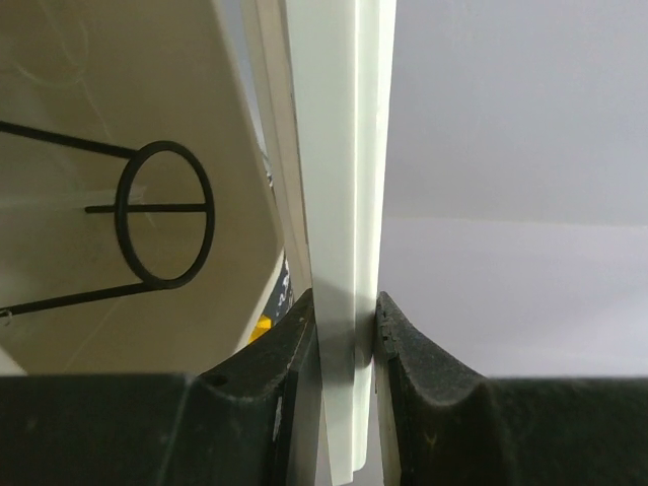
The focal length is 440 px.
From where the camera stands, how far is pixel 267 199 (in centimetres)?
32.5

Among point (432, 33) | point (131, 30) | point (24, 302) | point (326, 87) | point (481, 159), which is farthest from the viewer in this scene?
point (481, 159)

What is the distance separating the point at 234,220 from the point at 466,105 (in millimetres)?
428

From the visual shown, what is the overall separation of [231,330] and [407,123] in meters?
0.480

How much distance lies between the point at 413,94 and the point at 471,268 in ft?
1.202

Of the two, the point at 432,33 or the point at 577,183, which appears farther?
the point at 577,183

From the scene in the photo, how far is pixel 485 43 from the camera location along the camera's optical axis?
1.748ft

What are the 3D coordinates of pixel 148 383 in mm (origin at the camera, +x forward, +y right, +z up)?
(37, -14, -12)

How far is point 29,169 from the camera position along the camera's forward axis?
30.2 centimetres

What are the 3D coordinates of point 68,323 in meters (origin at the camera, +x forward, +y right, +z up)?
(0.312, -0.176, -0.055)

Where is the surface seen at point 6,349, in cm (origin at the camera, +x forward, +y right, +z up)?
(28.6, -19.9, -6.7)

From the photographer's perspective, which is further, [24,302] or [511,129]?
[511,129]

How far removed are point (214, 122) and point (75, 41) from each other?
0.306ft

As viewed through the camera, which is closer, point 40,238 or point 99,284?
point 40,238

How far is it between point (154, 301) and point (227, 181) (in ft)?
0.337

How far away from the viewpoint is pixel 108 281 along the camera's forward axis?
1.130 ft

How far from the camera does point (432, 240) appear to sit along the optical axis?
2.825 feet

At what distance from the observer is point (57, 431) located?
0.033 meters

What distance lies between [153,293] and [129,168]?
0.439ft

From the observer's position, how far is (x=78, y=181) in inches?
13.23

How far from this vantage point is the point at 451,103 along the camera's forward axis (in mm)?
620

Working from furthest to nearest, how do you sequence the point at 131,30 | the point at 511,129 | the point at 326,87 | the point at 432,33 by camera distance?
the point at 511,129 → the point at 432,33 → the point at 131,30 → the point at 326,87

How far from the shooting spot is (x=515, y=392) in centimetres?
3.4
